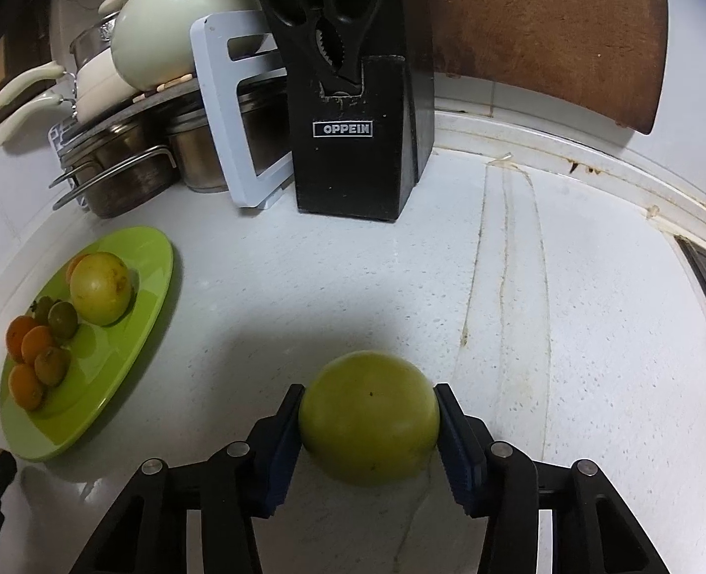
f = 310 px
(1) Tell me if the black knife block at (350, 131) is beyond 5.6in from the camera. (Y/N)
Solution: Y.
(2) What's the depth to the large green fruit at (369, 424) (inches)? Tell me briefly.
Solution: Approximately 3.1in.
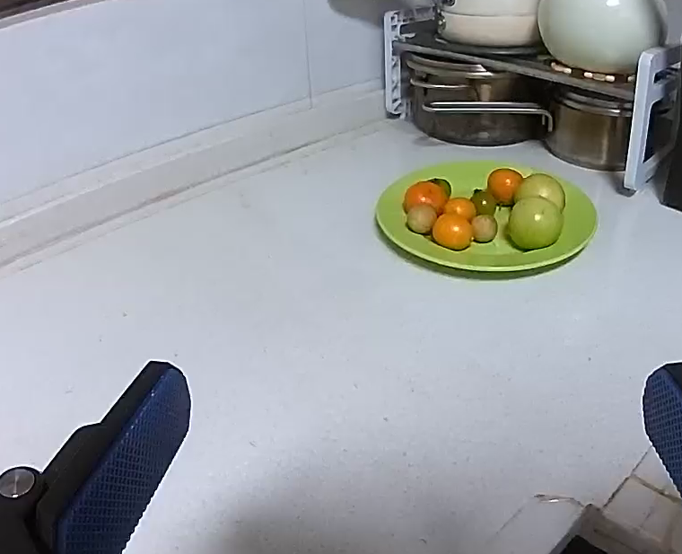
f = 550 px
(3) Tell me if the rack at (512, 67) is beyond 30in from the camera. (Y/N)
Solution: N.
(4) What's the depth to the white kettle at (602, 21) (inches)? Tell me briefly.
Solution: Approximately 19.3in.
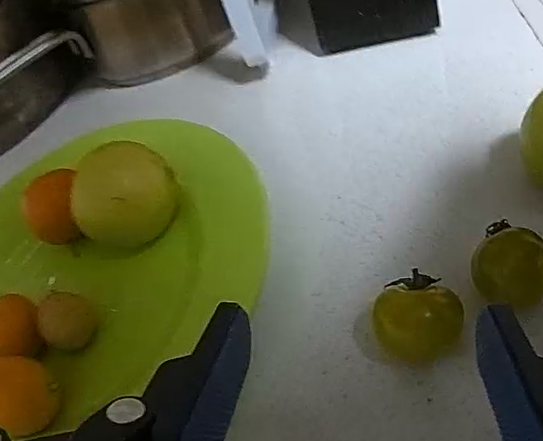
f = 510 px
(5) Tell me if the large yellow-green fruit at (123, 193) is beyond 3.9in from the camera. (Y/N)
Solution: Y.
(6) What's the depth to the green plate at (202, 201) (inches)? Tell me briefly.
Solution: Approximately 9.3in.
